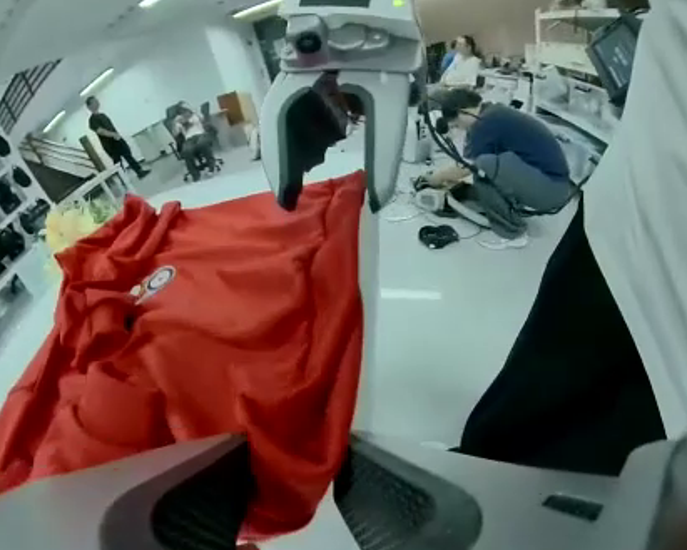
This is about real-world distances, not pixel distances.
How far are the point at (376, 159) and the point at (221, 234) from each other? Spell it out.
eight inches
How far away from the viewer does the point at (183, 122) sit? Spell it out.
one hundred eight inches
Work out how far the point at (457, 283) is from the camera's viewpoint. Spell it out.
forty-nine inches
Is it the point at (77, 243) or the point at (269, 149) that's closer to the camera?
the point at (269, 149)
